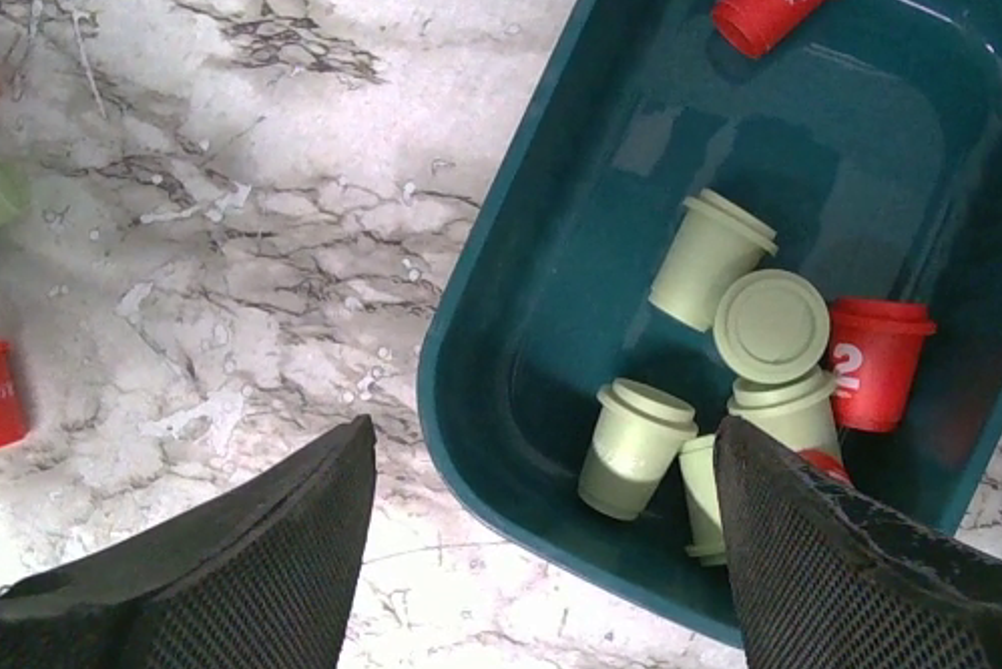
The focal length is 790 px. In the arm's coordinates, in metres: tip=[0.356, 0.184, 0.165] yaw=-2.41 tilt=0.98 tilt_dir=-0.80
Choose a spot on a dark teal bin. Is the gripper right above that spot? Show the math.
Dark teal bin: at (928, 141)
Where the gripper would land: (570, 434)
Gap right in the image ~ 0.134 m
Gap up in the image ~ 0.107 m
Image right, in the arm's axes = (cos(yaw), sin(yaw)) = (cos(-2.41), sin(-2.41)) = (-0.744, -0.668)
Image up, in the arm's axes = (-sin(yaw), cos(yaw)) = (0.668, -0.744)
Move = gap right * image right + gap up * image up = 0.134 * (-0.744, -0.668) + 0.107 * (0.668, -0.744) = (-0.028, -0.169) m
Target = tip + move = (0.356, 0.184) + (-0.028, -0.169) = (0.328, 0.015) m
Length of the move = sqrt((-0.028)**2 + (-0.169)**2) = 0.171 m
Lined up (within 0.02 m)? 0.171 >= 0.02, so no
